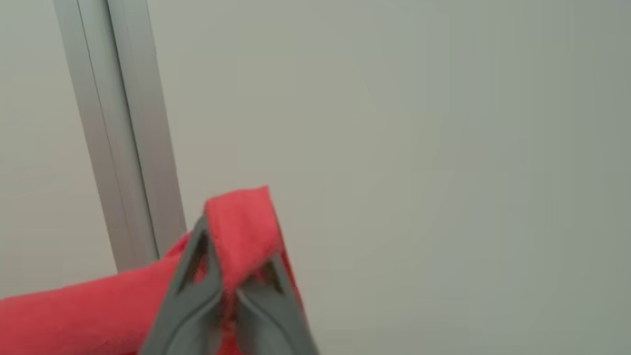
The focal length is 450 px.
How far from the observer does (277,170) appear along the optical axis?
0.34m

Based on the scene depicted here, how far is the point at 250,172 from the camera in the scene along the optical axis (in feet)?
1.10

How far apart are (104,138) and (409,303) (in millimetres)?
276

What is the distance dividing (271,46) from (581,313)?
315 millimetres

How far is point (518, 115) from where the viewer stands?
336mm

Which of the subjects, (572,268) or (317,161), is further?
(572,268)

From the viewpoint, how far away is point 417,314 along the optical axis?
369 millimetres

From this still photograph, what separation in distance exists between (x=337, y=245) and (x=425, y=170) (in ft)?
0.28

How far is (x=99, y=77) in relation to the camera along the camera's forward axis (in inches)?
12.44

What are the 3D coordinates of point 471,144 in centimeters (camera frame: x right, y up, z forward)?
(10.9, 2.3, 33.9)

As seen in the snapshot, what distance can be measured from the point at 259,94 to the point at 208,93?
0.123 feet

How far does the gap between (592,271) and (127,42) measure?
388 mm

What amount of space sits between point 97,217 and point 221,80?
0.500 feet

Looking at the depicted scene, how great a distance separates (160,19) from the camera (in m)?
0.31

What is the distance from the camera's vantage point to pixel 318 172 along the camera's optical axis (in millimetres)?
338

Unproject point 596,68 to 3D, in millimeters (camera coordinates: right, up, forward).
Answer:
(185, 72, 332)

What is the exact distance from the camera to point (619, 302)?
14.73 inches

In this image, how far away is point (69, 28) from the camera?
1.010 feet

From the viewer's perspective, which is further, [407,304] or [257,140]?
[407,304]

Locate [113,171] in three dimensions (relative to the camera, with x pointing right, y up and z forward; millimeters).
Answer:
(-161, 6, 332)
